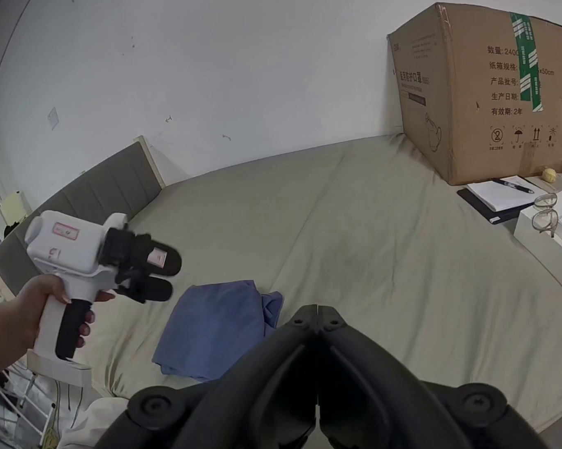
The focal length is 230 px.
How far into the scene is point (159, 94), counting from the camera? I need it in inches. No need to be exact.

About 45 in.

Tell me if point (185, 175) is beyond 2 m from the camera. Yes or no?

No.

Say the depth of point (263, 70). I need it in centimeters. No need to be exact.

About 98 cm.

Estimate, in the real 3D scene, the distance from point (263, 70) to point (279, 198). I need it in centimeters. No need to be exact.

About 71 cm.

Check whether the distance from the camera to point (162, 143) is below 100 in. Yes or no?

Yes.

